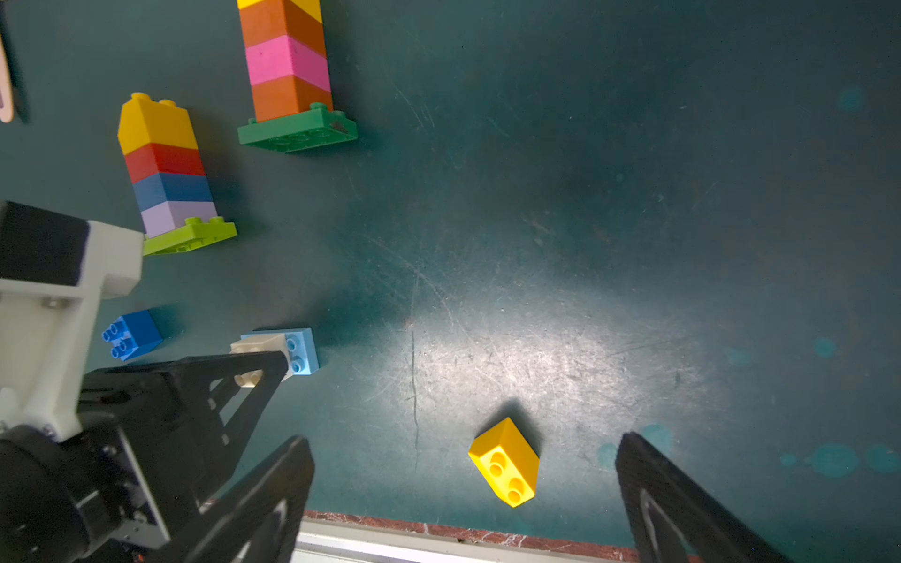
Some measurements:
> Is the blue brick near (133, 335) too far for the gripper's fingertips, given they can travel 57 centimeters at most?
No.
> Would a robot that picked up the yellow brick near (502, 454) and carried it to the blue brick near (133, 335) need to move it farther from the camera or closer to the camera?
Farther.
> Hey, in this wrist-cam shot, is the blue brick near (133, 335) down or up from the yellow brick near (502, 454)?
Up.
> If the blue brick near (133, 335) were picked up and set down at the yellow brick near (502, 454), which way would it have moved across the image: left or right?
Right.
